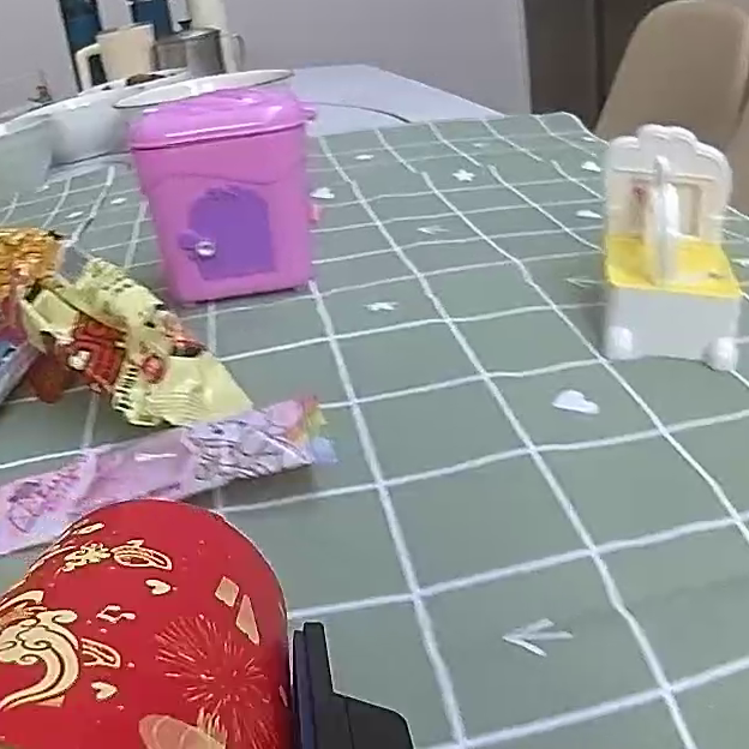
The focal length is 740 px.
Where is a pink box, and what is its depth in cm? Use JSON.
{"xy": [223, 157], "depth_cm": 30.0}
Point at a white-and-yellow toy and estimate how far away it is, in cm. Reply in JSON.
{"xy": [670, 276], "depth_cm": 24.5}
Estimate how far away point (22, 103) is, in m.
1.020
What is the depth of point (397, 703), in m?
0.160
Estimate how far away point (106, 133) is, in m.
0.720
